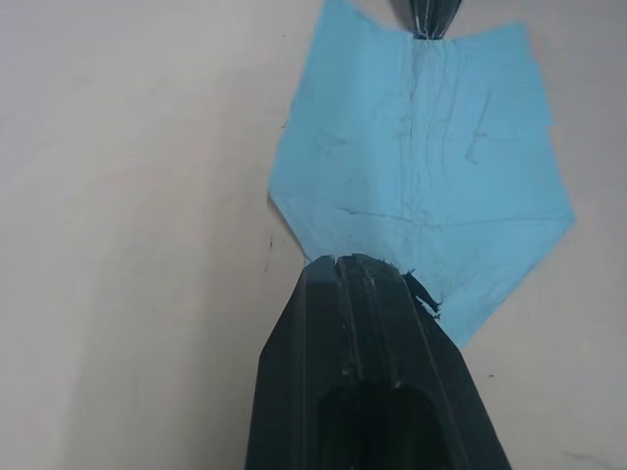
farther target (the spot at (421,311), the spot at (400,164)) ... spot at (400,164)
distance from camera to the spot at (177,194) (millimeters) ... 126
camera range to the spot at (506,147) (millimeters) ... 115
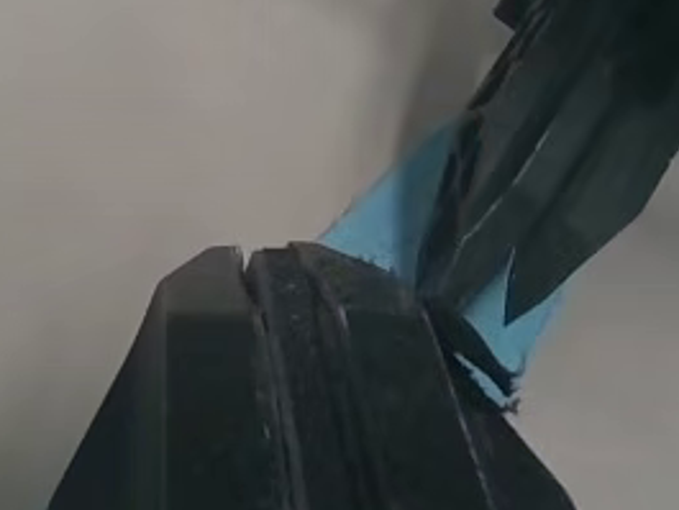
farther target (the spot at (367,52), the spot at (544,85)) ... spot at (367,52)
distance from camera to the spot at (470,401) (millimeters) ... 72
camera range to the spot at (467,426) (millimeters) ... 69
